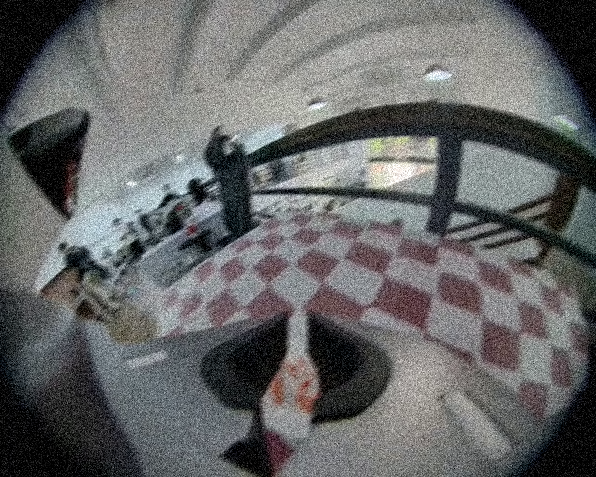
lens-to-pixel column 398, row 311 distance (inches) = 6.5
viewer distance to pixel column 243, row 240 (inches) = 17.9
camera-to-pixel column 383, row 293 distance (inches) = 7.6
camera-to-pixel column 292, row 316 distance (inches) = 8.3
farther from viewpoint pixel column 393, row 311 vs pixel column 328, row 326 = pixel column 393, row 311
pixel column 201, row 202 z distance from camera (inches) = 76.6
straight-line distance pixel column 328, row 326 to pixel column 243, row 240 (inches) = 16.7
